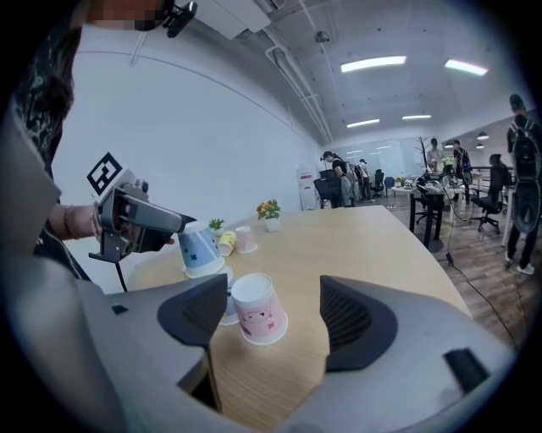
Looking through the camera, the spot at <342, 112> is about 373.6cm away.
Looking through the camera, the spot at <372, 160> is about 407.8cm away.
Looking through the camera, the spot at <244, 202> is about 116.8cm away.
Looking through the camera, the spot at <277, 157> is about 178.9cm away.
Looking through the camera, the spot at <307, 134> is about 359.1cm away.
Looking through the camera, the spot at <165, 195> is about 61.6cm away.
